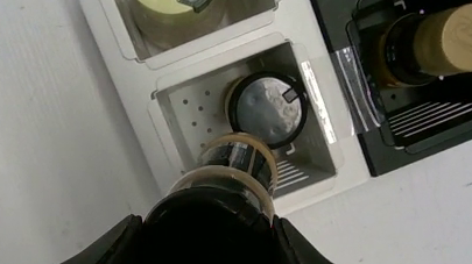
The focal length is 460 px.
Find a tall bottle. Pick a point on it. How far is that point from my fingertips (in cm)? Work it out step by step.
Where the fingertips would meet: at (208, 227), depth ≈ 14.9 cm
Tall bottle: at (422, 48), depth ≈ 20.3 cm
Forward = object depth - fingertip depth = 20.3 - 14.9 = 5.4 cm
Right of the fingertips ≈ 9.3 cm
Down from the fingertips ≈ -7.4 cm
Distance = √(forward² + right² + down²) = √(5.4² + 9.3² + (-7.4)²) = 13.1 cm
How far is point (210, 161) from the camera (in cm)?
19.5
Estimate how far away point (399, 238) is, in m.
0.389
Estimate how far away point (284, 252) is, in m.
0.116
